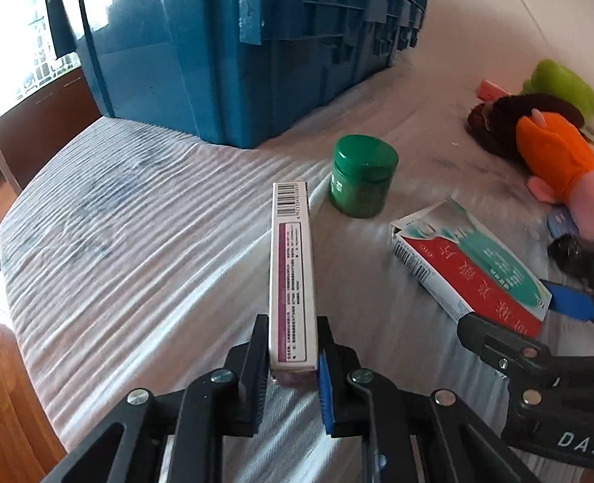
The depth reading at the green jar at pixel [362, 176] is 14.9 cm.
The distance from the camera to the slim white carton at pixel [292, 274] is 10.4 cm.
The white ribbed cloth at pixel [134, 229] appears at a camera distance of 15.8 cm.
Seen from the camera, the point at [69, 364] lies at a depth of 9.6 cm.
